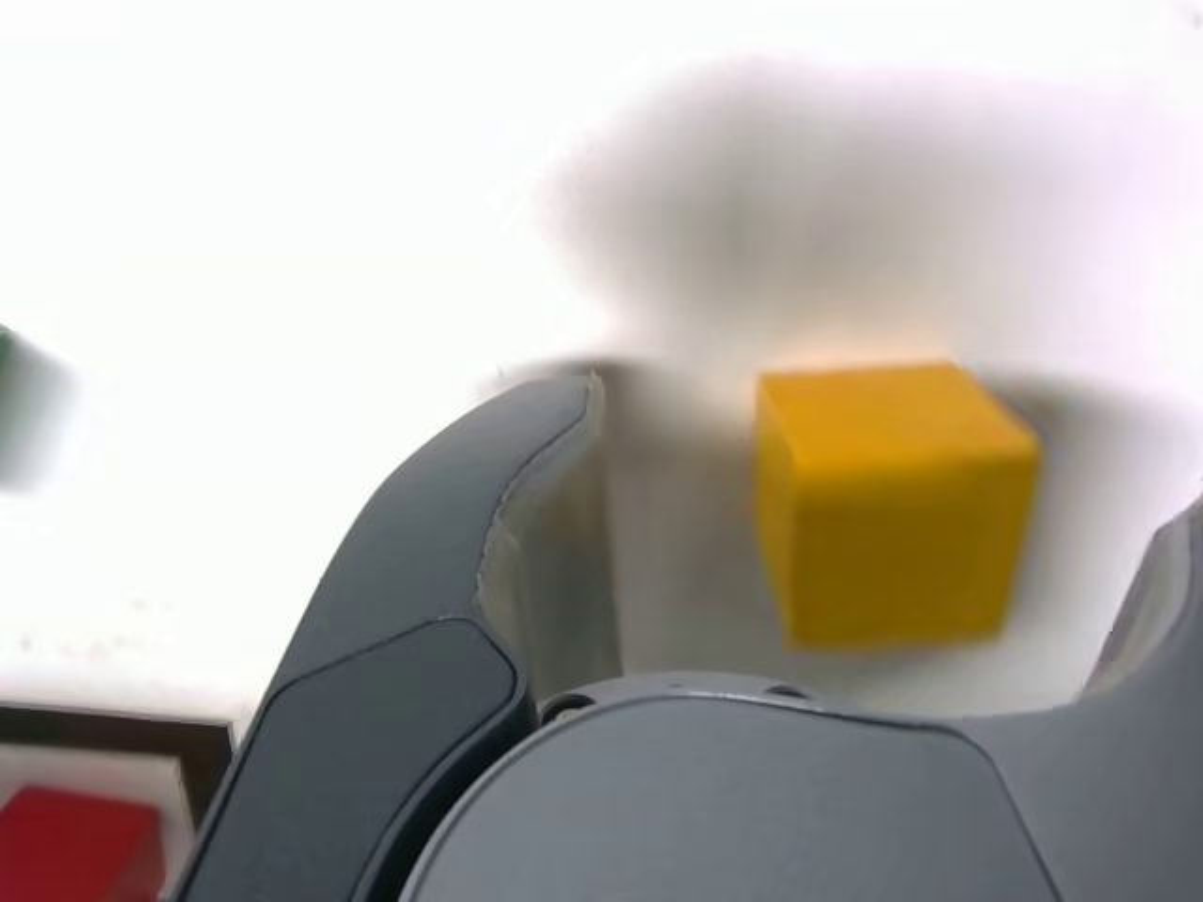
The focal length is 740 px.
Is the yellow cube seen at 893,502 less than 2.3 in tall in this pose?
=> Yes.
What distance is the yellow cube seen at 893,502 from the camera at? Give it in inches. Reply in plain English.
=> Maybe 4.8 in.
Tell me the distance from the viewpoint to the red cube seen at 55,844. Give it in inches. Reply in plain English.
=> It's 8.1 in away.
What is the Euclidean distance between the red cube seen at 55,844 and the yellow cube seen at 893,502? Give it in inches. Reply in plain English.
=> I'd say 9.6 in.
